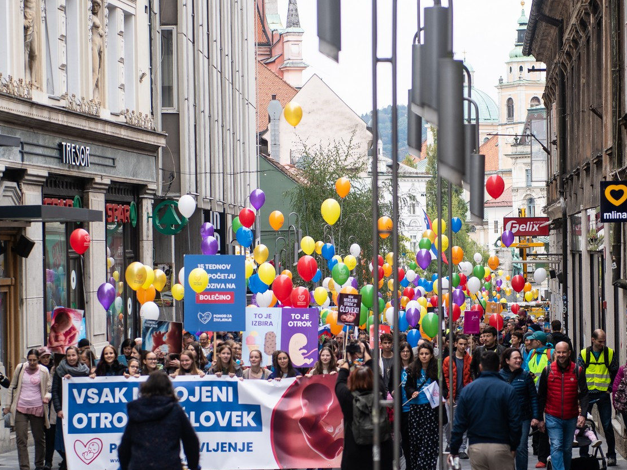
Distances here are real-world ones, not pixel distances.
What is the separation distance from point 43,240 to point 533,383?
11931 millimetres

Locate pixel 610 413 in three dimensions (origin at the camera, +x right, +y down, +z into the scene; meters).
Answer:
(4.34, 2.60, 20.23)

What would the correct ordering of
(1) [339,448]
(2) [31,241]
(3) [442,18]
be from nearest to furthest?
1. (3) [442,18]
2. (1) [339,448]
3. (2) [31,241]

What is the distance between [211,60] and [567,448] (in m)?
28.7

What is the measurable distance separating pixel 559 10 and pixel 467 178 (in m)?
24.1

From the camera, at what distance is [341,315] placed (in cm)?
3069

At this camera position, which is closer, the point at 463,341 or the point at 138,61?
the point at 463,341

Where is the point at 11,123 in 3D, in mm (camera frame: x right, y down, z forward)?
(-5419, -2000, 25113)

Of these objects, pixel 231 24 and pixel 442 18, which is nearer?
pixel 442 18

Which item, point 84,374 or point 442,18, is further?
point 84,374

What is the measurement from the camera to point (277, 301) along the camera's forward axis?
30.8m

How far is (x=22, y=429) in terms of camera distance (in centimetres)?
1962

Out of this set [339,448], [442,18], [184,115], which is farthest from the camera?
[184,115]

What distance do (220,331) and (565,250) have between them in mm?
14490

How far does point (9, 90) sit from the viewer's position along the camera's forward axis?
82.6 ft

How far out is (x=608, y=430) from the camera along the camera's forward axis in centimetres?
2015

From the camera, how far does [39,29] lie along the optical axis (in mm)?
27188

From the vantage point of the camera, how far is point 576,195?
105 feet

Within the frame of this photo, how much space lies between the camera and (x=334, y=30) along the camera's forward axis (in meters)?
8.30

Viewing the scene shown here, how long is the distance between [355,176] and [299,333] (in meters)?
46.0

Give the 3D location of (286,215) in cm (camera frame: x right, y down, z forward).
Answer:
(-146, -105, 7436)

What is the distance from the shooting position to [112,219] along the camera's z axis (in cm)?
3160

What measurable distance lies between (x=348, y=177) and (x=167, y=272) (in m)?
33.3
